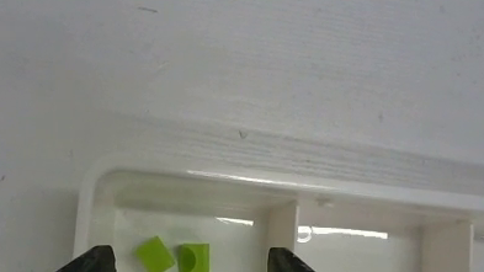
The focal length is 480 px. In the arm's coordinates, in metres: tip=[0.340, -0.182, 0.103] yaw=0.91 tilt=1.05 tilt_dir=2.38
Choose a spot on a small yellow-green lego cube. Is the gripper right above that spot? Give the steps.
Small yellow-green lego cube: pixel (157, 259)
Where the gripper would land: (174, 264)
Offset right in the picture ~ -0.009 m
Offset up in the picture ~ 0.002 m
Picture right, in the arm's axes = (cos(yaw), sin(yaw)) = (cos(0.91), sin(0.91)) = (0.614, 0.790)
Picture up, in the arm's axes = (-sin(yaw), cos(yaw)) = (-0.790, 0.614)
Move = offset right * picture right + offset up * picture up = -0.009 * (0.614, 0.790) + 0.002 * (-0.790, 0.614) = (-0.007, -0.006) m
New position = tip + move = (0.340, -0.182) + (-0.007, -0.006) = (0.333, -0.188) m
Distance to move = sqrt((-0.007)**2 + (-0.006)**2) = 0.009 m
Lined up (within 0.02 m)? 0.009 < 0.02, so yes
